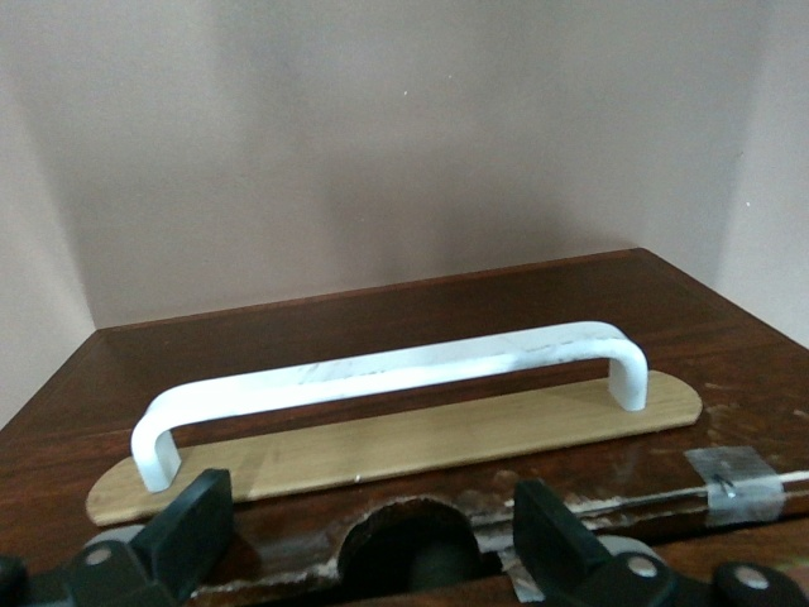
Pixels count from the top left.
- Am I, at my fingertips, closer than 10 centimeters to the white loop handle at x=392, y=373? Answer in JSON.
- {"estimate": true}
